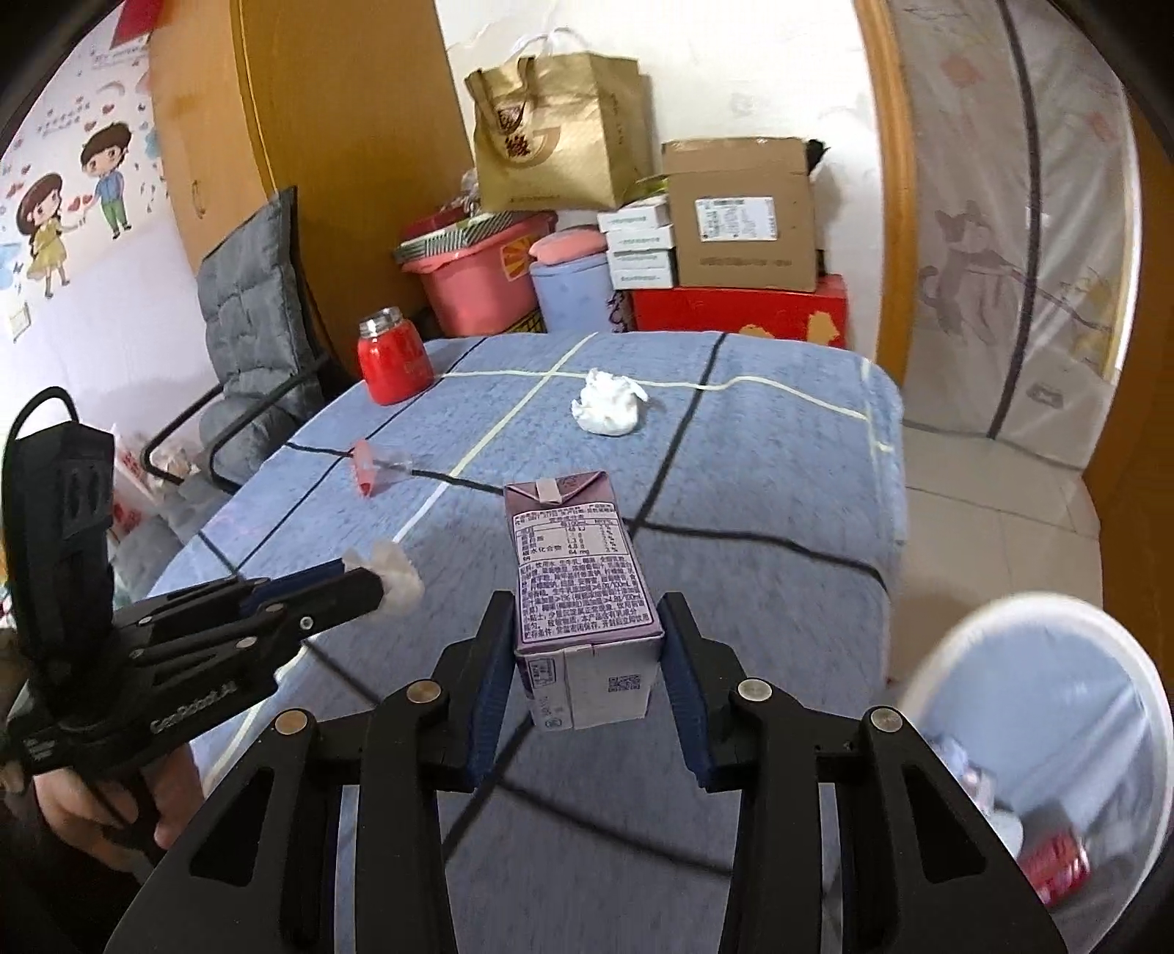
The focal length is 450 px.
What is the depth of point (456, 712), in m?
0.073
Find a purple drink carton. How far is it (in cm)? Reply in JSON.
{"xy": [588, 637], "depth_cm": 10.4}
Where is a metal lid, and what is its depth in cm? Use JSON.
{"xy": [385, 319], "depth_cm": 45.6}
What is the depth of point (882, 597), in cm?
19.6
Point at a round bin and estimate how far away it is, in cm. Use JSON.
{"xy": [478, 289], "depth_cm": 81.7}
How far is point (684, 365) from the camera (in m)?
0.409
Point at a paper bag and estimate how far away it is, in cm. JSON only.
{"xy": [560, 137], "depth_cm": 58.2}
